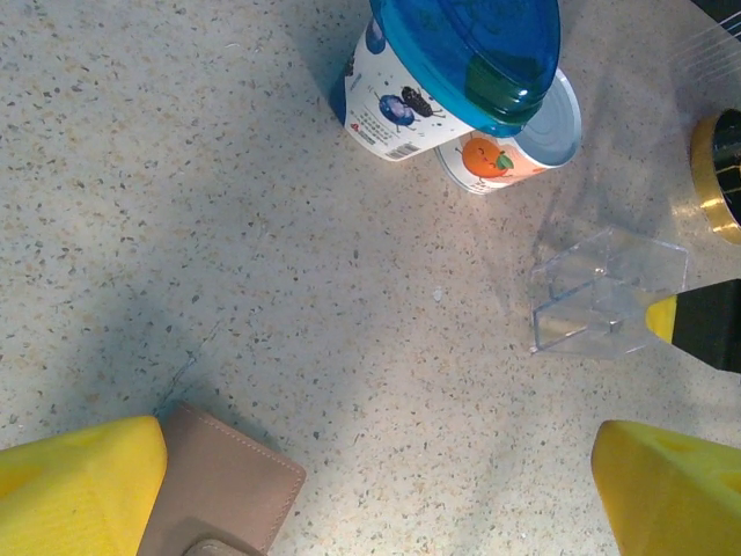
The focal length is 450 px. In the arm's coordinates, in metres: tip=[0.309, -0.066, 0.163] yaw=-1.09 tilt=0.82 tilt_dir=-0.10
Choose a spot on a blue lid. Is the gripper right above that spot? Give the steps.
Blue lid: pixel (463, 46)
Where the gripper would land: (221, 394)
Offset right in the image ≈ 0.071 m
Offset up in the image ≈ 0.153 m
Image right, in the arm's axes = (cos(yaw), sin(yaw)) = (cos(-1.09), sin(-1.09)) = (0.462, -0.887)
Image up, in the arm's axes = (-sin(yaw), cos(yaw)) = (0.887, 0.462)
Move = offset right × image right + offset up × image up = 0.071 × (0.462, -0.887) + 0.153 × (0.887, 0.462) = (0.169, 0.008) m
Goal = tip + move = (0.309, -0.066) + (0.169, 0.008) = (0.478, -0.058) m
Distance to move = √(0.169² + 0.008²) = 0.169 m
Lined up (within 0.02 m)? 0.169 ≥ 0.02, so no
